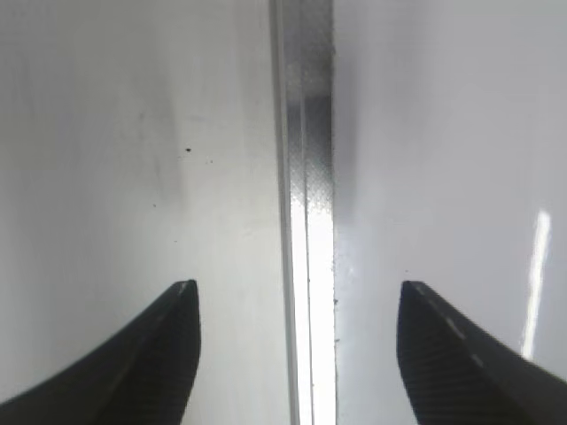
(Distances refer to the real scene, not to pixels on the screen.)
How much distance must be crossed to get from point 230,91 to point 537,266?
14.2cm

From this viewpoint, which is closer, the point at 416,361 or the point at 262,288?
the point at 416,361

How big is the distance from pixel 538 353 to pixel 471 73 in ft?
0.429

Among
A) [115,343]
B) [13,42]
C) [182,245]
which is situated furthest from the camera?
[182,245]

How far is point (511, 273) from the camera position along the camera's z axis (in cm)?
18.0

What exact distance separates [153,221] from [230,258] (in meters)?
0.031

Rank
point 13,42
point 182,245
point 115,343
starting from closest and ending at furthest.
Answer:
point 115,343 < point 13,42 < point 182,245

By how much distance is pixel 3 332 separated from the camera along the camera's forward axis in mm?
166

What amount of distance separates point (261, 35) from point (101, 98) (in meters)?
0.056

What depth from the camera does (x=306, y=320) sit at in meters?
0.175

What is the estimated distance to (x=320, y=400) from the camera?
7.44 inches

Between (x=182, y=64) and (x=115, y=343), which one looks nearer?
(x=115, y=343)

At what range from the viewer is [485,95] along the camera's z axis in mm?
154

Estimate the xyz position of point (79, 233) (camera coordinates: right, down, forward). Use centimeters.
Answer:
(-7.3, 1.3, 15.6)

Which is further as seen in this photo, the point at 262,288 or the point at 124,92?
the point at 262,288

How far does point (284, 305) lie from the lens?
0.175m

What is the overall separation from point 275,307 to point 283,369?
0.031m

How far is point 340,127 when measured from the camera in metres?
0.152

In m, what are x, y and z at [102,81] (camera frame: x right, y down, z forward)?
(-0.058, -0.037, 0.140)

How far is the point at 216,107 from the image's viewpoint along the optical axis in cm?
14.6

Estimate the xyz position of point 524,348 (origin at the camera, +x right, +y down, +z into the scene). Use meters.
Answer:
(0.106, 0.066, 0.194)

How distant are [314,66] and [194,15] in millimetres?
41

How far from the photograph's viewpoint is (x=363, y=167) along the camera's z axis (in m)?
0.158
